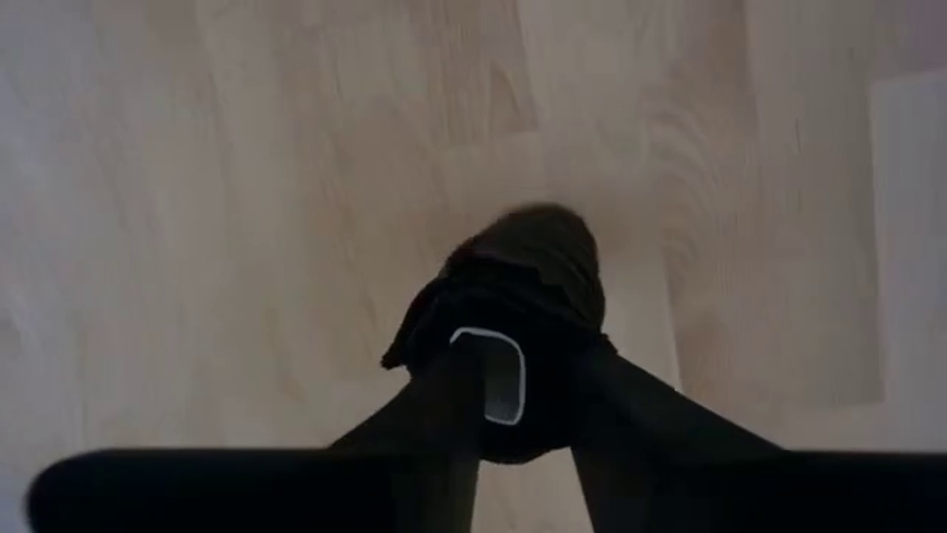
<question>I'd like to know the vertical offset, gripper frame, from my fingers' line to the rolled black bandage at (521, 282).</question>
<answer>1.5 centimetres up</answer>
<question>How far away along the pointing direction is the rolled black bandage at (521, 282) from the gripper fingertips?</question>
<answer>Roughly 0.6 centimetres</answer>
